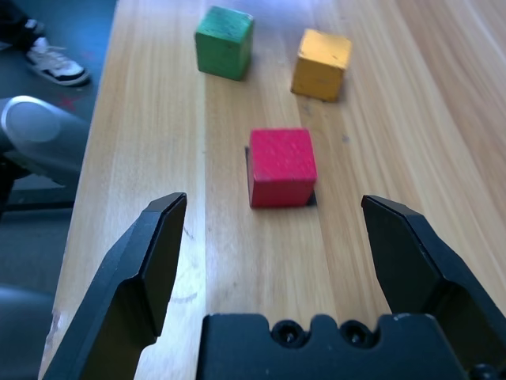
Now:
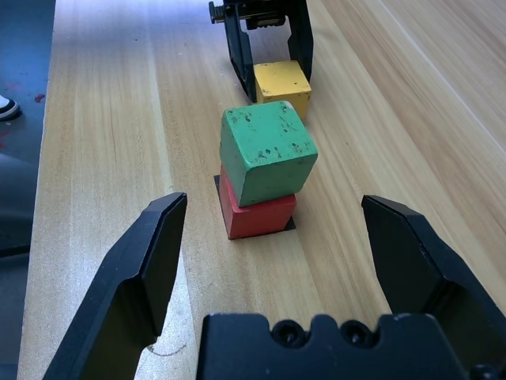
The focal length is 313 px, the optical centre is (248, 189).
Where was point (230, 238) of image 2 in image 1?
[251, 206]
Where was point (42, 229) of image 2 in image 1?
[88, 176]
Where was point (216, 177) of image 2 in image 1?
[246, 149]
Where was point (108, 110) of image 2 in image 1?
[157, 77]
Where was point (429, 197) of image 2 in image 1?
[467, 194]
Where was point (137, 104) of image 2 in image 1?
[184, 73]
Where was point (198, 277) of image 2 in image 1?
[216, 237]
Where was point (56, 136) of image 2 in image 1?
[109, 96]
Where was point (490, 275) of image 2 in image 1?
out of view
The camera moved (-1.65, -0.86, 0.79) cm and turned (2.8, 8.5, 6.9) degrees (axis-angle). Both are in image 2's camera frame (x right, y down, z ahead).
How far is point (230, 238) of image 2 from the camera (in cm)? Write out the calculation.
Match in image 1: (251, 206)
Lens distortion: small
Without the rotation = (251, 206) rotated by (-2.8, -8.5, -6.9) degrees = (207, 224)
Parallax in x = 207 - 230 = -23 px
Pixels from centre = 207 - 248 = -41 px
Depth = (focal length * move right - pixels from centre * move ahead) / parallax = (313 * (-1.65) - (-41) * 0.79) / (-23) = (-516.45 - (-32.39)) / (-23) = -484.06 / (-23) = 21.0 cm
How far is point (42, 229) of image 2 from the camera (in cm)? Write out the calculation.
Match in image 1: (88, 176)
Lens distortion: small
Without the rotation = (88, 176) rotated by (-2.8, -8.5, -6.9) degrees = (25, 215)
Parallax in x = 25 - 42 = -17 px
Pixels from centre = 25 - 248 = -223 px
Depth = (focal length * move right - pixels from centre * move ahead) / parallax = (313 * (-1.65) - (-223) * 0.79) / (-17) = (-516.45 - (-176.17)) / (-17) = -340.28 / (-17) = 20.0 cm
